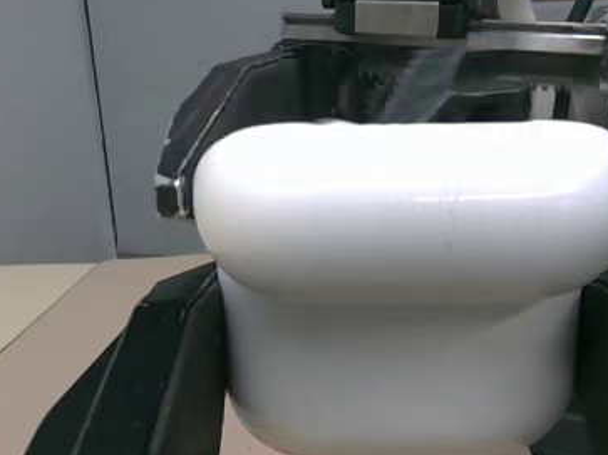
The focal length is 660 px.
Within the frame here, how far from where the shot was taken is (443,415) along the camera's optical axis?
0.088 m

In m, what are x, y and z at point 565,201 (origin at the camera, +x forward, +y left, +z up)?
(0.070, -0.028, 0.003)

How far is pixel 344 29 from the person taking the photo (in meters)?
0.152

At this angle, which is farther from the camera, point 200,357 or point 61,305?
point 61,305

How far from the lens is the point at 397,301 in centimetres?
7.8

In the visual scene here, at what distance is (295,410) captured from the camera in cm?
8.9

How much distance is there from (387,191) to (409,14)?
85mm

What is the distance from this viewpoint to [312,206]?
2.82 inches

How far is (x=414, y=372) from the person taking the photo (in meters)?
0.086

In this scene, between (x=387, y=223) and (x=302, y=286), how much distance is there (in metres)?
0.013

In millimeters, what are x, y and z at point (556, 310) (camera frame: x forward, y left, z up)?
(85, -33, -11)

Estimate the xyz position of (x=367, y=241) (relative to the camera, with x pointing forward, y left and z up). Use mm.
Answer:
(71, -7, -2)

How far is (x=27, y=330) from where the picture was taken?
61.1 cm

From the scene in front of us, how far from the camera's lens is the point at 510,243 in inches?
2.77

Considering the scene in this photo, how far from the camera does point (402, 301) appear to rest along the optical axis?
7.8 cm

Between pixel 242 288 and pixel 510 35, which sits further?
pixel 510 35

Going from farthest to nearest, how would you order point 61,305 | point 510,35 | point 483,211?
point 61,305
point 510,35
point 483,211

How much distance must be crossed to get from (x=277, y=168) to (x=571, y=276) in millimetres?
35

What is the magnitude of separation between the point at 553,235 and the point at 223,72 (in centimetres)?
8.2

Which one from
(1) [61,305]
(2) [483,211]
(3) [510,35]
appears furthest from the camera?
(1) [61,305]

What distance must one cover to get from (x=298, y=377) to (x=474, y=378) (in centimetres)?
2.3

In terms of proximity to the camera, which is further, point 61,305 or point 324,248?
point 61,305
